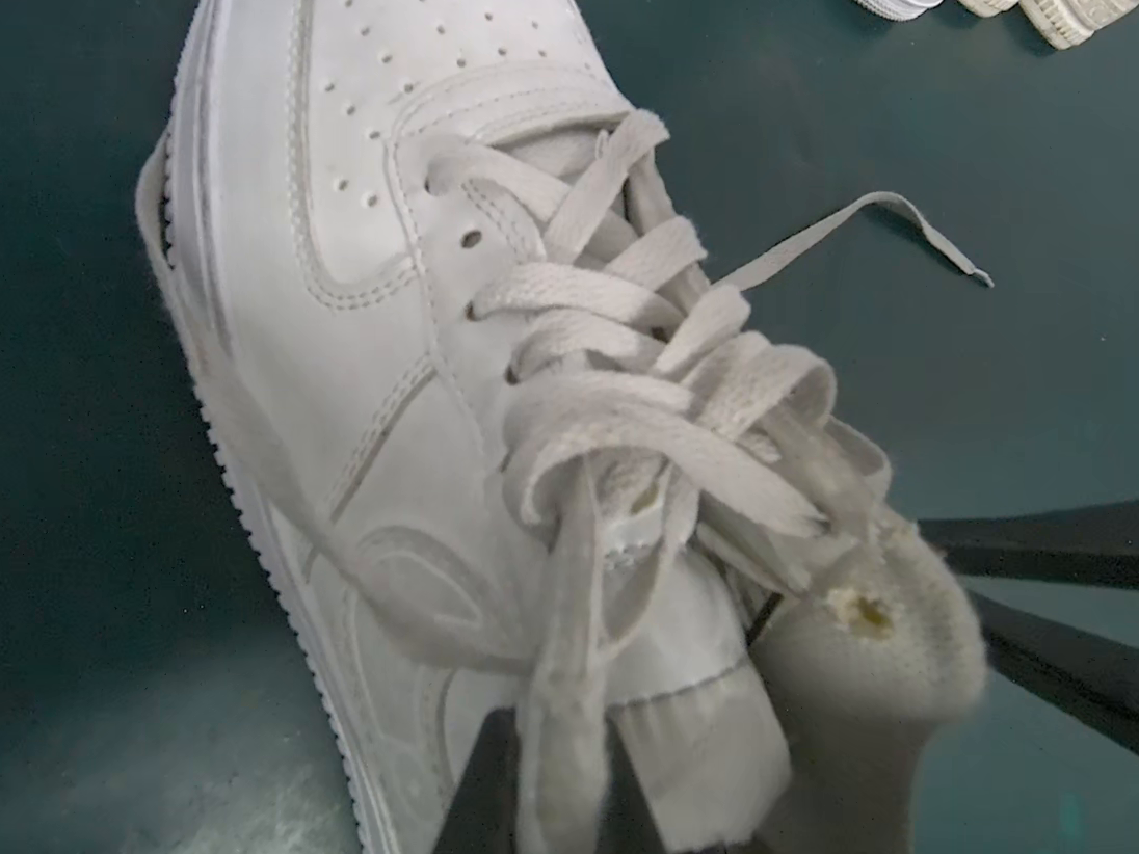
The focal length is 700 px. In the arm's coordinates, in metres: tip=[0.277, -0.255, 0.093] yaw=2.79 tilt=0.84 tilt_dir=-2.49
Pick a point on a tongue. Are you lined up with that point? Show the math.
Tongue: pixel (686, 711)
Spot straight below the gripper: (379, 665)
Gap right in the picture: about 0.011 m
Gap up in the picture: about 0.008 m (measured parallel to the ground, though from here the point appears below the landing spot)
Picture right, in the arm's axes = (cos(yaw), sin(yaw)) = (cos(2.79), sin(2.79)) = (-0.939, 0.344)
Picture up, in the arm's axes = (-sin(yaw), cos(yaw)) = (-0.344, -0.939)
Move = gap right * picture right + gap up * picture up = 0.011 * (-0.939, 0.344) + 0.008 * (-0.344, -0.939) = (-0.013, -0.004) m
Goal = tip + move = (0.277, -0.255) + (-0.013, -0.004) = (0.264, -0.259) m
Length of the move = sqrt((-0.013)^2 + (-0.004)^2) = 0.014 m
Lined up (within 0.02 m)? 0.014 < 0.02, so yes
